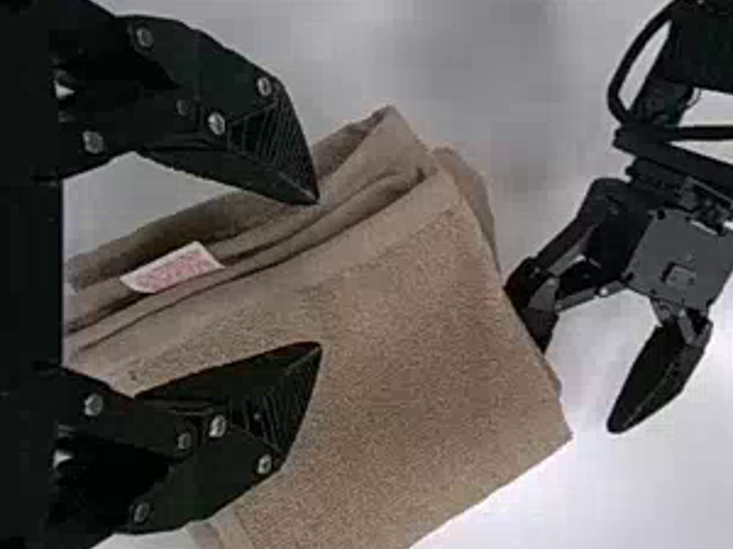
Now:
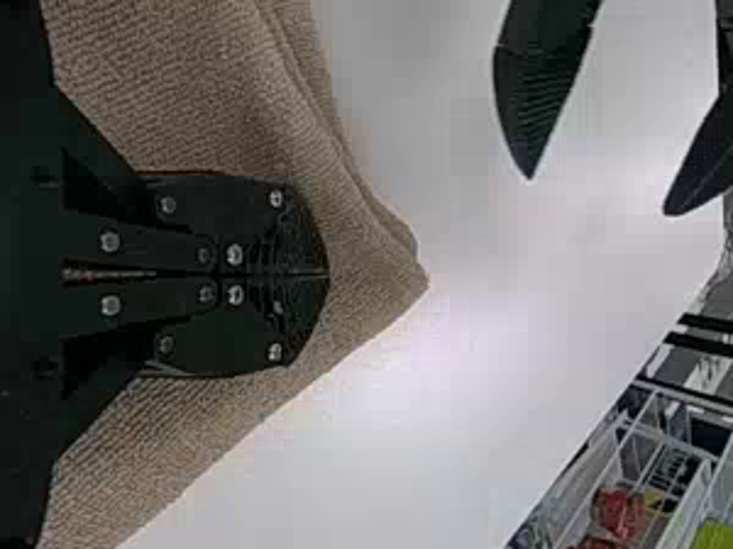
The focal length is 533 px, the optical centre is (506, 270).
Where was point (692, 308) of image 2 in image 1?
out of view
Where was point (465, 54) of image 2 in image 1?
hidden
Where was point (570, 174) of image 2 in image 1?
hidden
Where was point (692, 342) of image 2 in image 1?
out of view
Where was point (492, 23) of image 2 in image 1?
hidden
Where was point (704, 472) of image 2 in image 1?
out of view
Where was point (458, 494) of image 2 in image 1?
out of view
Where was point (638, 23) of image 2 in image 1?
out of view
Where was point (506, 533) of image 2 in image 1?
out of view
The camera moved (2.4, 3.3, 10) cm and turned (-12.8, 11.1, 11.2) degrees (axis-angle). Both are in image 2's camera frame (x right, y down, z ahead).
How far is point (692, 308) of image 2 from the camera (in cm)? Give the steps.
Match in image 1: out of view, so can't triangulate
Depth by eye ≈ 286.0 cm
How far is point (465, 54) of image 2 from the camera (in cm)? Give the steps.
Match in image 1: hidden, so can't triangulate
Depth by eye ≈ 31.2 cm
